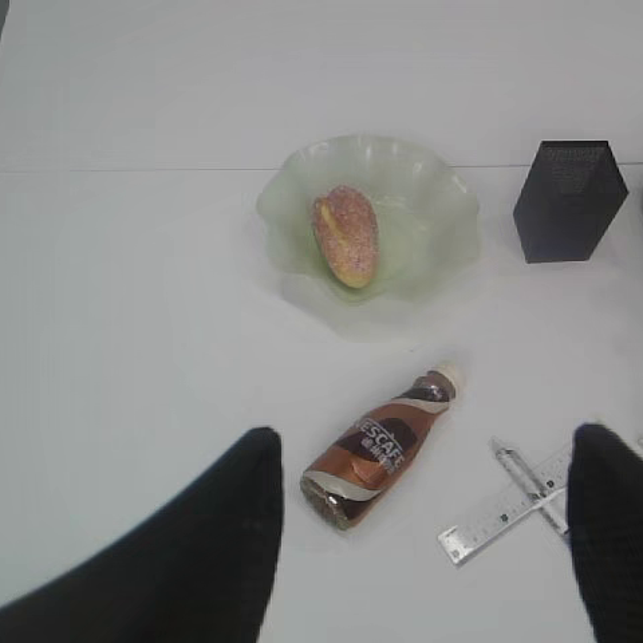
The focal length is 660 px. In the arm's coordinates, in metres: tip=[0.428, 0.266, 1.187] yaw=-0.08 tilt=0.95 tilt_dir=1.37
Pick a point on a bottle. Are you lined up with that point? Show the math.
Bottle: pixel (385, 446)
Where the gripper would land if it went straight down: below the image
Gap right in the image ~ 0.034 m
Gap up in the image ~ 0.143 m
Image right, in the arm's axes = (cos(yaw), sin(yaw)) = (cos(-0.08), sin(-0.08)) = (0.997, -0.080)
Image up, in the arm's axes = (-sin(yaw), cos(yaw)) = (0.080, 0.997)
Move = gap right * image right + gap up * image up = 0.034 * (0.997, -0.080) + 0.143 * (0.080, 0.997) = (0.045, 0.140) m
New position = tip + move = (0.428, 0.266) + (0.045, 0.140) = (0.473, 0.406) m
Distance to move = sqrt(0.045**2 + 0.140**2) = 0.147 m
Lined up (within 0.02 m)? 0.147 >= 0.02, so no
